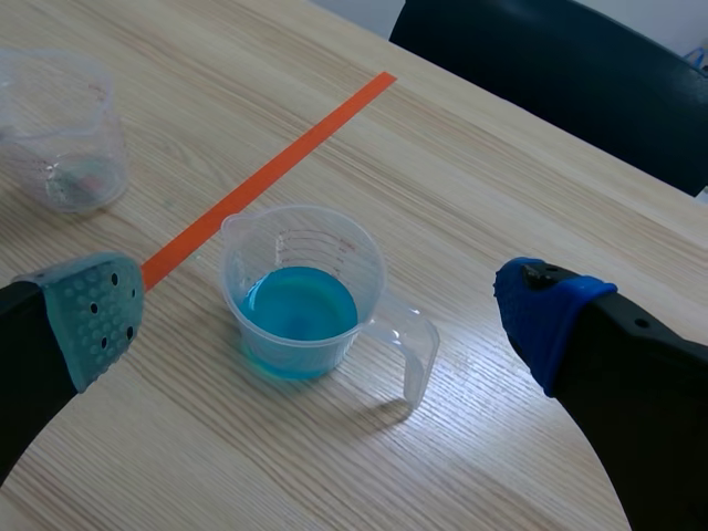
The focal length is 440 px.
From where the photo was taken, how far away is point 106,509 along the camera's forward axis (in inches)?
9.22

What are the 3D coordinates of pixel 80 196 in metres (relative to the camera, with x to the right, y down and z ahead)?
(-0.206, -0.049, 0.315)

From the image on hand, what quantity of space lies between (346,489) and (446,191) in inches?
10.98

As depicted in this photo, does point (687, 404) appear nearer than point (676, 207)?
Yes

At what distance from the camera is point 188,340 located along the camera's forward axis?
0.968 feet

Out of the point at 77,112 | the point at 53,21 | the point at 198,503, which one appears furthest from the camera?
the point at 53,21

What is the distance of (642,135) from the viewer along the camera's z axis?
0.522 metres

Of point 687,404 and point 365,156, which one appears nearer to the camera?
point 687,404

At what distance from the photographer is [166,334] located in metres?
0.295

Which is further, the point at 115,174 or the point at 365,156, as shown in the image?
the point at 365,156

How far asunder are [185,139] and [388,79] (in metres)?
0.249

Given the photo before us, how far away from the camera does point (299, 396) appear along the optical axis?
11.31 inches

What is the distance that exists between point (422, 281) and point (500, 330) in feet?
0.240

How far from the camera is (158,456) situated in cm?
25.3

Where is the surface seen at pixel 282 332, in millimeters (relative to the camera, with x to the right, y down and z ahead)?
(-54, 48, 298)

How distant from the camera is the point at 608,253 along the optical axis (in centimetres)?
41.6

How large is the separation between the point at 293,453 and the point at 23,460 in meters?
0.151

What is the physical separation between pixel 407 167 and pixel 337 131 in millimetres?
82

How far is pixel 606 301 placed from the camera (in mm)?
81

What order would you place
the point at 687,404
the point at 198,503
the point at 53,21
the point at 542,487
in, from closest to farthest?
1. the point at 687,404
2. the point at 198,503
3. the point at 542,487
4. the point at 53,21

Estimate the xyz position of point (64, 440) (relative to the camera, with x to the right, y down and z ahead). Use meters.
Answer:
(-0.172, 0.104, 0.249)

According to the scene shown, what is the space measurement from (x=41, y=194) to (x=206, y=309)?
0.477 ft

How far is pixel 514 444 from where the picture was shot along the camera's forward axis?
0.969 feet
